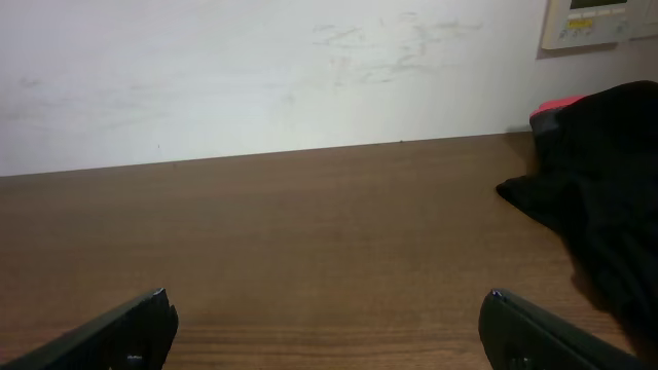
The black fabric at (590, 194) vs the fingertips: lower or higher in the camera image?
higher
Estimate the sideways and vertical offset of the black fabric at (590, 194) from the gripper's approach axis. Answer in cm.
right 27.6 centimetres; down 8.3 centimetres
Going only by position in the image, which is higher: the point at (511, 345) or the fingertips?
the fingertips
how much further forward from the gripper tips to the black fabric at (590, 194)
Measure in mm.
about 240 millimetres
